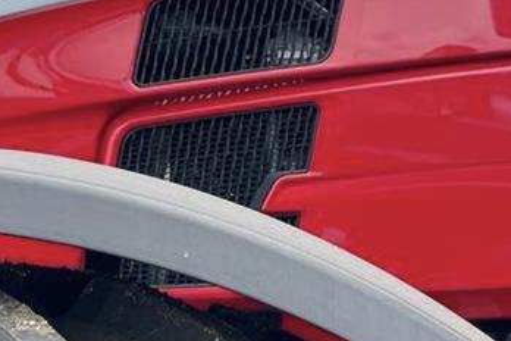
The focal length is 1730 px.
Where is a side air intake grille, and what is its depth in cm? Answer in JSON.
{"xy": [216, 165], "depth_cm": 215.5}
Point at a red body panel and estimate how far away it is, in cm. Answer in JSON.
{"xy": [455, 127], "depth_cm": 211.7}
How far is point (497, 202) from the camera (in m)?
2.125
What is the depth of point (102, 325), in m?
1.966
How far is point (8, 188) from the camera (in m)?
1.747
